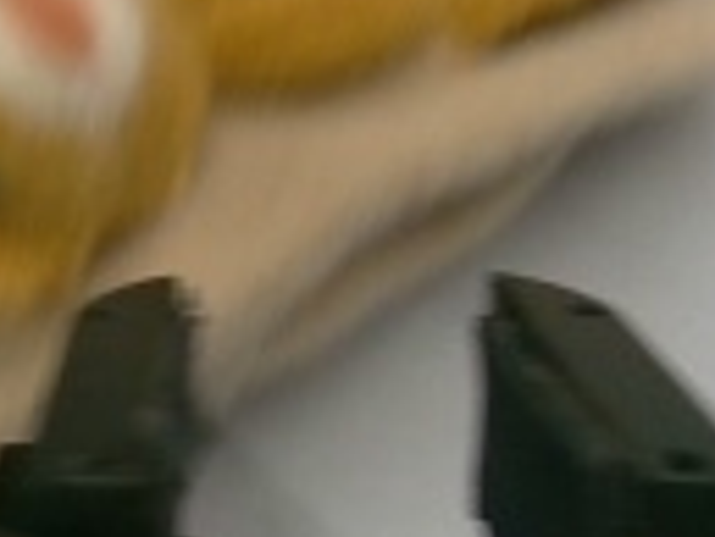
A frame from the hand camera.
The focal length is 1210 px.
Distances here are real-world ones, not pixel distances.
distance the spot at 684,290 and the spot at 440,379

Approx. 0.035 m

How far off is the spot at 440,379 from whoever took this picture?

Approx. 0.164 m

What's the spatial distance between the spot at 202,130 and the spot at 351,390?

Approx. 0.040 m

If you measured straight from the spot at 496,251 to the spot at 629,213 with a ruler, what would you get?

Approx. 0.019 m

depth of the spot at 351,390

Approx. 0.164 m

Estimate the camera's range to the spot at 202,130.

Approx. 0.154 m

